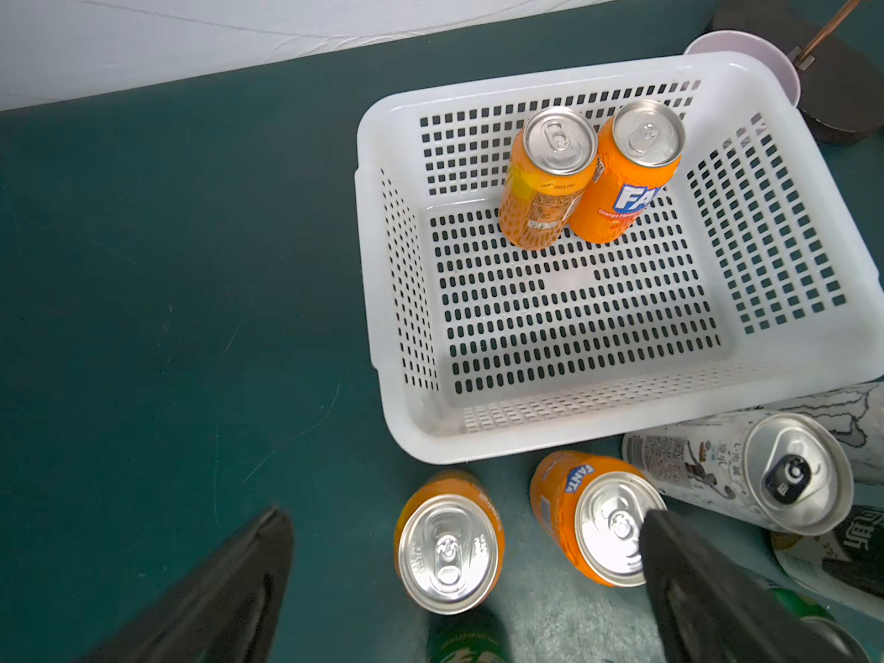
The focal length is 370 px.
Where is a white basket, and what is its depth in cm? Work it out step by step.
Pixel: (837, 368)
Edges: (364, 291), (842, 199)
Apparent size = sqrt((842 - 364)^2 + (291 - 199)^2) = 487 px
True size: about 34.2 cm
Distance from the camera = focal length * true size / apparent size = 370 * 34.2 / 487 = 26.0 cm
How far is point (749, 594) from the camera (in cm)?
6.6
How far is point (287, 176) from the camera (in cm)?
39.5
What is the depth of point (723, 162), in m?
0.32
